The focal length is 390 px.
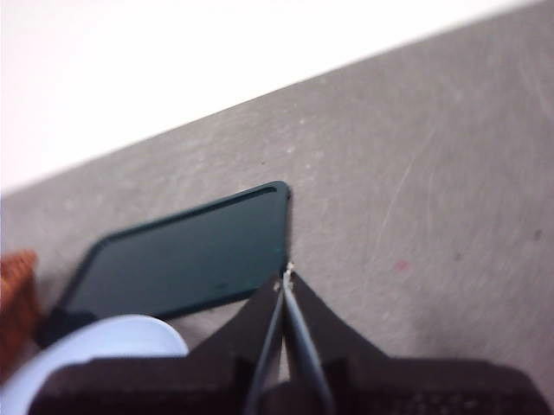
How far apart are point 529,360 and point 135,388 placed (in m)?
0.22

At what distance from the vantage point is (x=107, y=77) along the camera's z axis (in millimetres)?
740

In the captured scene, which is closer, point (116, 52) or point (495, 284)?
point (495, 284)

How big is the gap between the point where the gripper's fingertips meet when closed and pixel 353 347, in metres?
0.04

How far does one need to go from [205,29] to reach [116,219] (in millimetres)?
372

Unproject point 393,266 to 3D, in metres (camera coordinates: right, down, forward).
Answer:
(0.082, 0.045, 0.292)

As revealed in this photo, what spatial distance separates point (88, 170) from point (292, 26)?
1.594 ft

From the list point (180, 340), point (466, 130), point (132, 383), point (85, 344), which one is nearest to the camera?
point (132, 383)

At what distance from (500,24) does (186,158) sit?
523 millimetres

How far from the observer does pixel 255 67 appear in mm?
730

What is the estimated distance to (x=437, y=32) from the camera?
0.66 m

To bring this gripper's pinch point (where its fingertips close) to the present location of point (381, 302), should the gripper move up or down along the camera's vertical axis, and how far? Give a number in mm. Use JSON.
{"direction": "down", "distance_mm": 37}

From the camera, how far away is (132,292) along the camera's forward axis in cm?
38.4

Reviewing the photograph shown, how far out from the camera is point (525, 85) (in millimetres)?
424

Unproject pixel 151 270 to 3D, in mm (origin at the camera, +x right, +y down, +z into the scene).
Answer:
(-137, 66, 402)

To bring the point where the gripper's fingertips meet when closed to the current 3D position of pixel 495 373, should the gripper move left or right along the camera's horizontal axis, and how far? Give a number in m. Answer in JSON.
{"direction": "right", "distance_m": 0.029}

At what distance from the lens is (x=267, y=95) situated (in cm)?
73.9

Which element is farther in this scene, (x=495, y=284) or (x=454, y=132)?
(x=454, y=132)

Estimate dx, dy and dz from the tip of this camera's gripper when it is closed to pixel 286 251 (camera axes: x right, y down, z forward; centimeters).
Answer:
(0.2, 1.1, 22.7)

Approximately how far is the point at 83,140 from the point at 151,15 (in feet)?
1.01

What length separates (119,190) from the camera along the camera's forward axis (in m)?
0.63

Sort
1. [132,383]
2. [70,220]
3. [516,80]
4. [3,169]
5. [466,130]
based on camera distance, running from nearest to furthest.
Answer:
[132,383] < [466,130] < [516,80] < [70,220] < [3,169]

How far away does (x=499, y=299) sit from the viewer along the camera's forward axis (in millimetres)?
240

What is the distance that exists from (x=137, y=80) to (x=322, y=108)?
0.38 metres

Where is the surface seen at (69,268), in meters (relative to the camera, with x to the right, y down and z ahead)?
(-0.262, 0.076, 0.479)

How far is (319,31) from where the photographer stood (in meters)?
0.69
